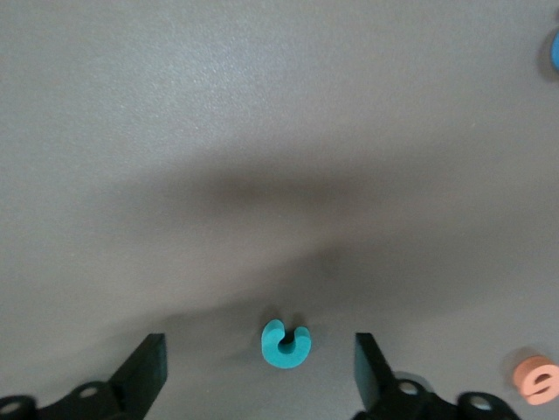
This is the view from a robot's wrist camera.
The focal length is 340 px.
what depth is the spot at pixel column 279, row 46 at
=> Approximately 0.146 meters
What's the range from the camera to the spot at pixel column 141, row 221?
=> Approximately 0.157 meters
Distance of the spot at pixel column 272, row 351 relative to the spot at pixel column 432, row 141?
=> Approximately 0.130 meters
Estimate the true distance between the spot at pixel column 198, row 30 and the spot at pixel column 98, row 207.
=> Approximately 0.090 meters
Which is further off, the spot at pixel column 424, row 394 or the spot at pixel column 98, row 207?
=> The spot at pixel column 98, row 207
